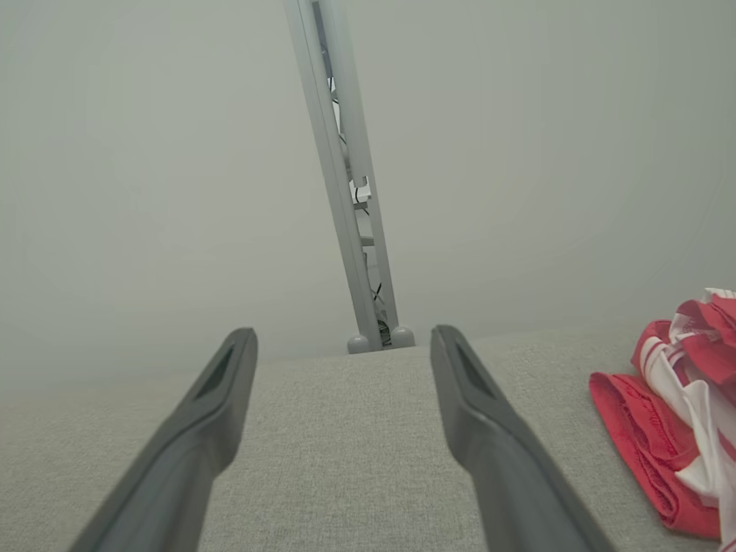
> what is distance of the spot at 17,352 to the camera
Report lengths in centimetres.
approximately 76.2 centimetres
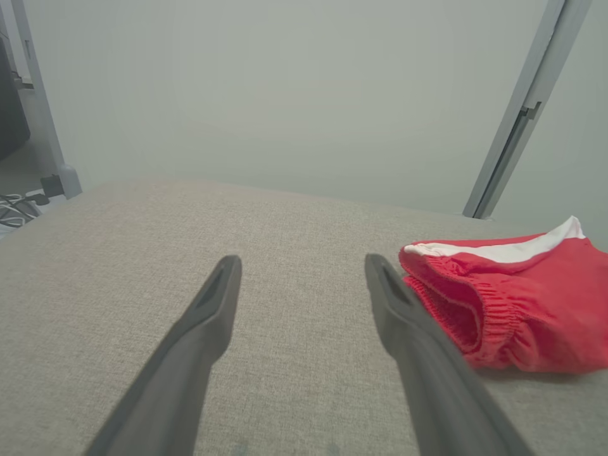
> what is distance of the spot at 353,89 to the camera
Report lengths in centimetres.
approximately 59.9 centimetres
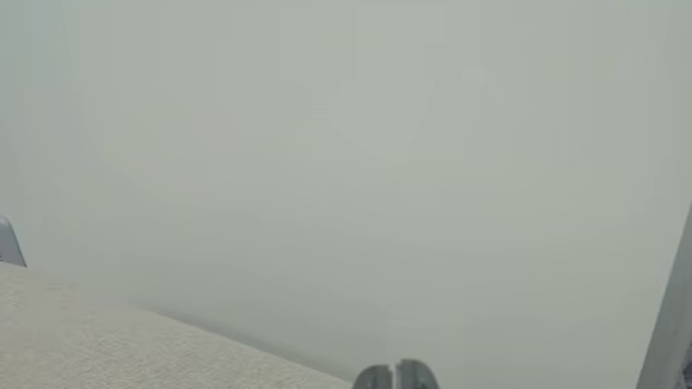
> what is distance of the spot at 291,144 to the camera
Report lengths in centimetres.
approximately 63.2 centimetres
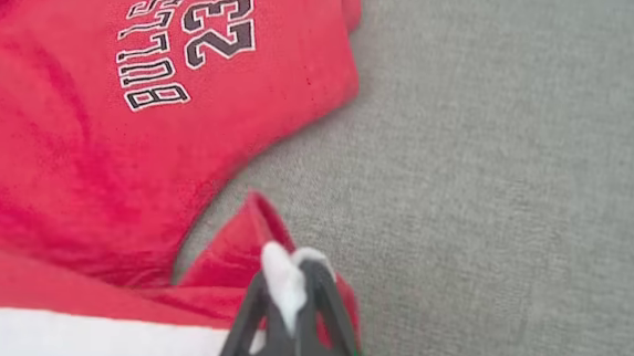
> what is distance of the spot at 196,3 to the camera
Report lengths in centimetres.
approximately 23.1 centimetres
